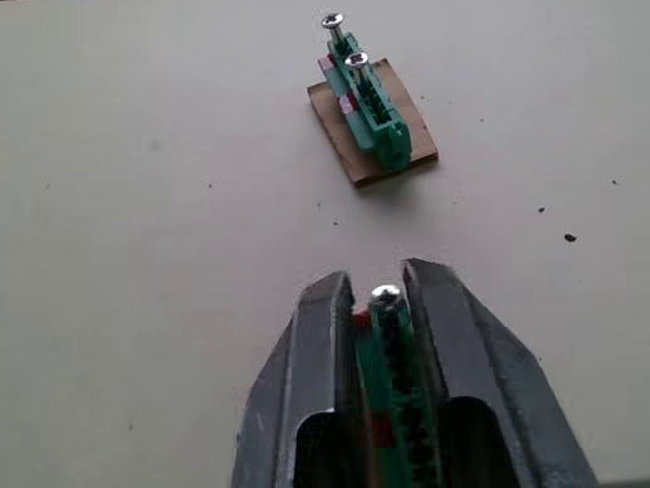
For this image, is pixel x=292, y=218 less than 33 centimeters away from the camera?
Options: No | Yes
Yes
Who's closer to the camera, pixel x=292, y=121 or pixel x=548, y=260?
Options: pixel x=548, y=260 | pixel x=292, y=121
pixel x=548, y=260
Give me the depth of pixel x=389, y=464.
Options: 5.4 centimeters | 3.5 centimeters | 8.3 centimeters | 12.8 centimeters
8.3 centimeters
